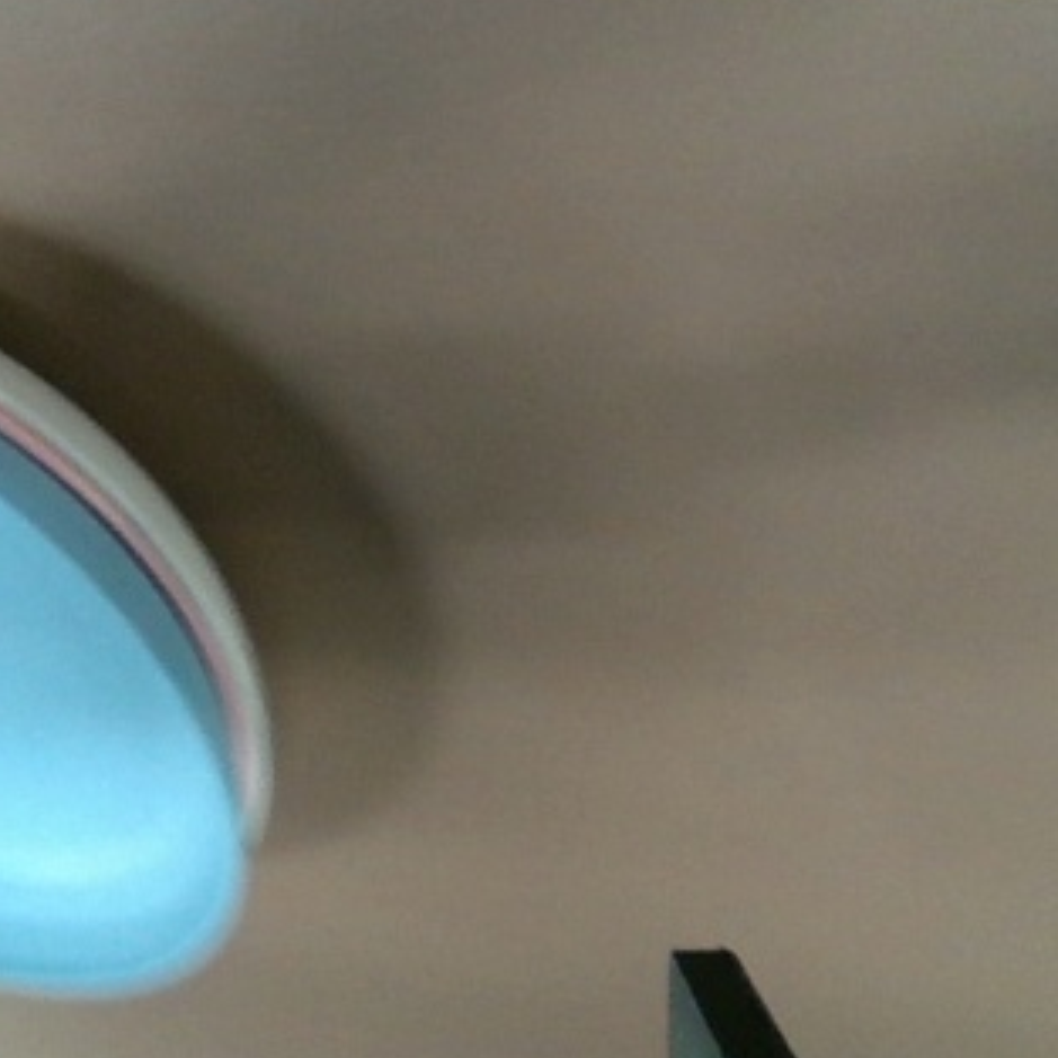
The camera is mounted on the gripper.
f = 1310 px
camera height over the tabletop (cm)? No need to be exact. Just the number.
19
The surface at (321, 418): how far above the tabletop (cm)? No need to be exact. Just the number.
0
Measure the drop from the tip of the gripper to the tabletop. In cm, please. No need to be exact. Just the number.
11
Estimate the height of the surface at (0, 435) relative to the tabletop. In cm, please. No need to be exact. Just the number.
4
